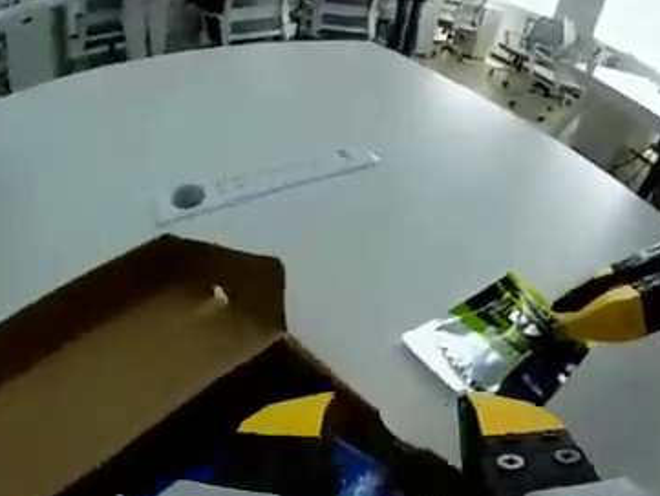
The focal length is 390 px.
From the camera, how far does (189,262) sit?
0.942 feet

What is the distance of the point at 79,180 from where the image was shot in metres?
0.417

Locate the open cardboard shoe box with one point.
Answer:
(79, 377)

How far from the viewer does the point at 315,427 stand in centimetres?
9.1

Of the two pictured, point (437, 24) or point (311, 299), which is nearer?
point (311, 299)

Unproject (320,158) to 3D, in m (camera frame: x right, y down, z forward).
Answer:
(-0.014, -0.118, 0.504)

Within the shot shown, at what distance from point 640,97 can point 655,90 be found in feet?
4.014

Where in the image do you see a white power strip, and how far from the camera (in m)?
[262,180], 0.452 m

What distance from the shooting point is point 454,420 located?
25.9 centimetres

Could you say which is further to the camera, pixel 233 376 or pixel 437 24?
pixel 437 24

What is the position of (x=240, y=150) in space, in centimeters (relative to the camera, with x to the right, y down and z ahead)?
(-12.2, -12.6, 49.7)

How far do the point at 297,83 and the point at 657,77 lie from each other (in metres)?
4.517

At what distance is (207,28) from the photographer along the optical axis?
2.324m

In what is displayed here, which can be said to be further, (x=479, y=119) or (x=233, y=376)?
(x=479, y=119)

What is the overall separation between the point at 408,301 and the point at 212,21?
263.1 centimetres

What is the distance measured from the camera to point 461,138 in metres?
0.609

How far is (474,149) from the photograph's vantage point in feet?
1.930

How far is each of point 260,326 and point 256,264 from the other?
35 millimetres

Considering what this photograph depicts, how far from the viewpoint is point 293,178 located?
0.464m
